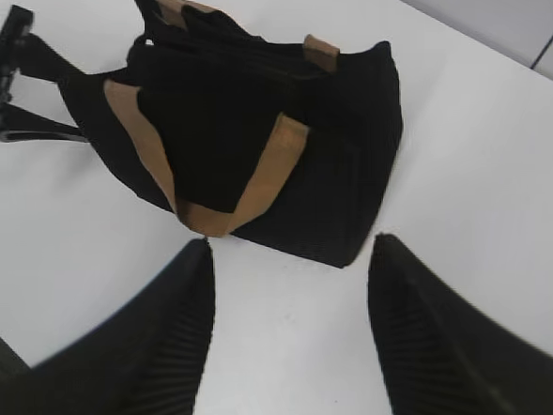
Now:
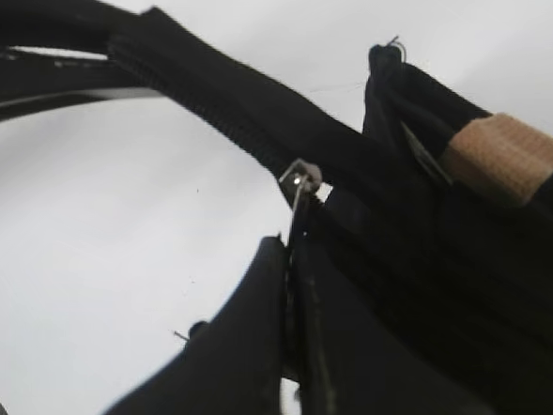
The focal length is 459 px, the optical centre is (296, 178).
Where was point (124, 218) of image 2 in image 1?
[37, 153]
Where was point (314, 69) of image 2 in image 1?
hidden
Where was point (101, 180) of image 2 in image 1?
hidden
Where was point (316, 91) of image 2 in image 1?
hidden
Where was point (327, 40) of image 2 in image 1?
hidden
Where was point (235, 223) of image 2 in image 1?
hidden
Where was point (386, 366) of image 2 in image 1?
on the gripper
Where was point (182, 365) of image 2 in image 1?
on the gripper
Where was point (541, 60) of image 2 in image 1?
[275, 25]
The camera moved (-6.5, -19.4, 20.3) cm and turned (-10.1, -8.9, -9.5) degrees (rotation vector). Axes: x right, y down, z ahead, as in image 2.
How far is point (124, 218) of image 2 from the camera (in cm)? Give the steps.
Match in image 1: (37, 153)
Lens distortion: small
Corrected for the turn = (37, 153) rotated by (10.1, 8.9, 9.5) degrees = (131, 40)
Parallax in y = 40 - 218 = -178 px
Pixels from centre = 40 - 178 = -138 px
Depth = (focal length * move down - pixels from centre * move ahead) / parallax = (459 * (-19.4) - (-138) * 20.3) / (-178) = (-8904.6 - (-2801.4)) / (-178) = -6103.2 / (-178) = 34.3 cm
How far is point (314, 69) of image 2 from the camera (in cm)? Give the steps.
Match in image 1: hidden, so can't triangulate
Depth ≈ 33.7 cm
